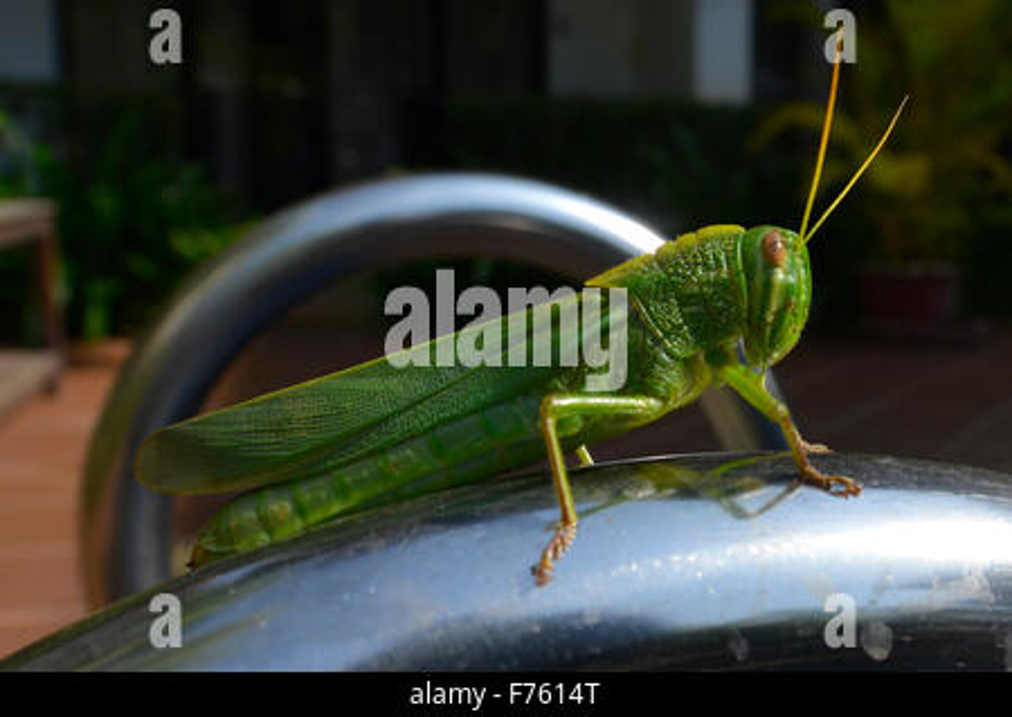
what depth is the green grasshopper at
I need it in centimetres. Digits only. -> 17.8
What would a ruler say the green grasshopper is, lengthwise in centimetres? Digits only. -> 8.0
